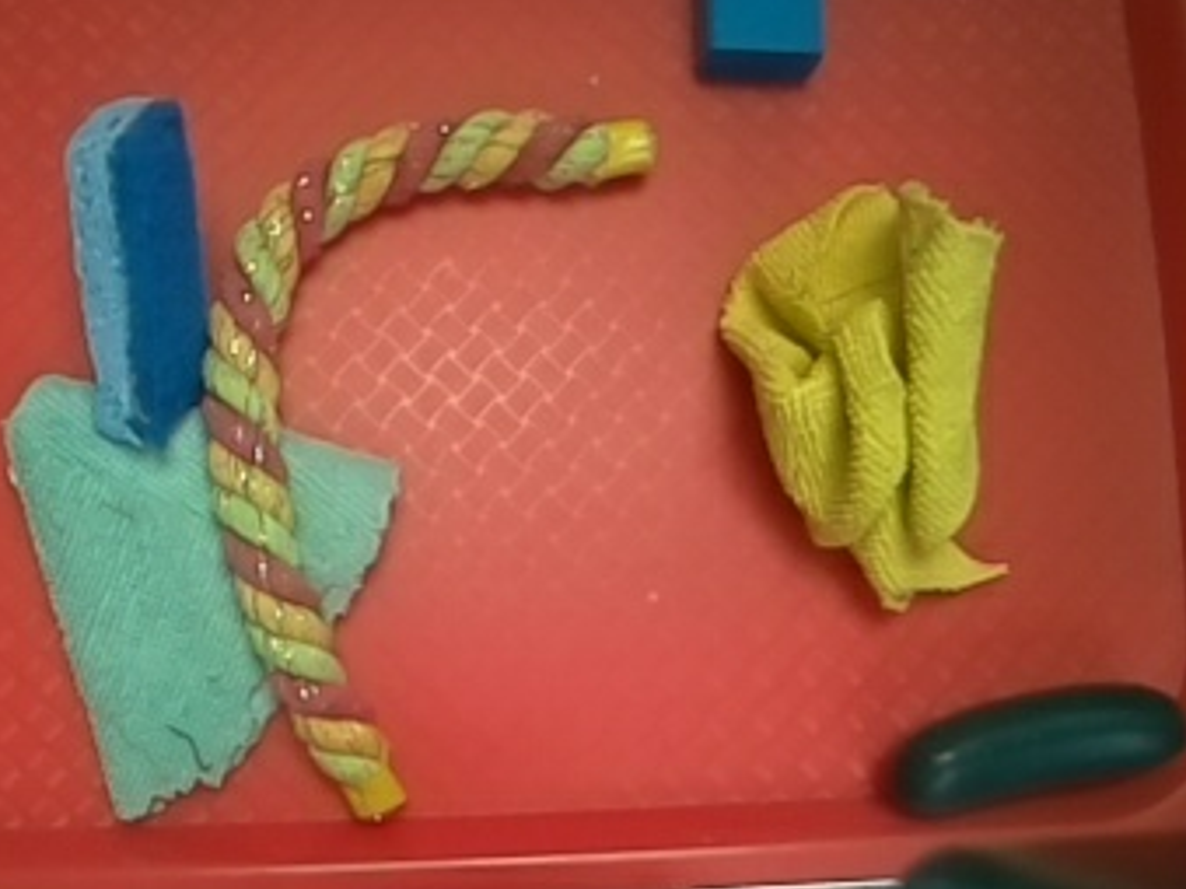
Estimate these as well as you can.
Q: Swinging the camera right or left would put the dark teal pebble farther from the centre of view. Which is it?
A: Left.
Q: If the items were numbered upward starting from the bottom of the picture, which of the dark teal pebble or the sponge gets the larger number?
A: The sponge.
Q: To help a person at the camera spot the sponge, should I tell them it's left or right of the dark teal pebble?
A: Left.
